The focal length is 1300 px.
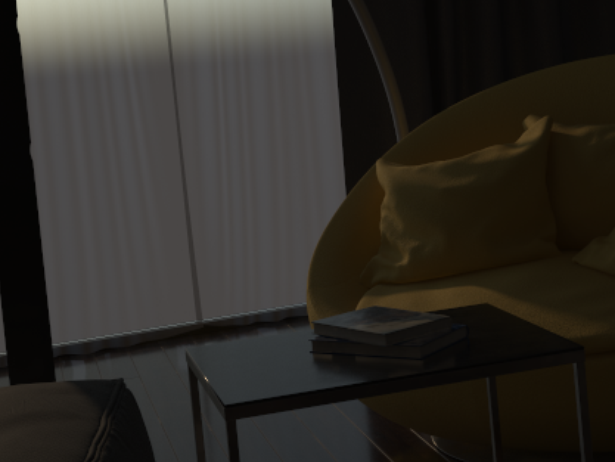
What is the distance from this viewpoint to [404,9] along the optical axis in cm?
507

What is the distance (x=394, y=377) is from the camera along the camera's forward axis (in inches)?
81.6

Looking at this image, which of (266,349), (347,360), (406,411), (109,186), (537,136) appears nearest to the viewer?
(347,360)

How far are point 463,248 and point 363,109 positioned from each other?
1639 millimetres

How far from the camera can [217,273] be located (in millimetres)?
5333

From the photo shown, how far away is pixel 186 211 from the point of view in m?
5.28

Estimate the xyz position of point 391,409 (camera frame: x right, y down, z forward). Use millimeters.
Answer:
(218, 457, 3401)

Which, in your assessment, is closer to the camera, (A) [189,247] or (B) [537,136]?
(B) [537,136]

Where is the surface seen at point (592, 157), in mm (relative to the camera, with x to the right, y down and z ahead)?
(800, -207, 3606)

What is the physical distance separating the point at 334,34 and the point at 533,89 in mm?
1166

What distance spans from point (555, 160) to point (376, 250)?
23.8 inches

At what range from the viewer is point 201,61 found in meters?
5.25

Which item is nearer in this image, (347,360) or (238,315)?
(347,360)

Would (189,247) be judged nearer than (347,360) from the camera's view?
No

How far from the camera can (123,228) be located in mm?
5226

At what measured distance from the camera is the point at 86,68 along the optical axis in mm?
5115

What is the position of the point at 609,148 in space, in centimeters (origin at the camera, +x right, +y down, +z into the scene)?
(85, -23, 359)

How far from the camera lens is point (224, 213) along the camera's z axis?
17.4ft

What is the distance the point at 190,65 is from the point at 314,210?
2.62 ft

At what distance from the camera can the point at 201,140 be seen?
17.4ft

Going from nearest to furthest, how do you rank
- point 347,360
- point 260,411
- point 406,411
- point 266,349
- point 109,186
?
1. point 260,411
2. point 347,360
3. point 266,349
4. point 406,411
5. point 109,186

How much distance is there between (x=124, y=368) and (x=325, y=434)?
134cm

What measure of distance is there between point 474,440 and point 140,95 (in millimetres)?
2438
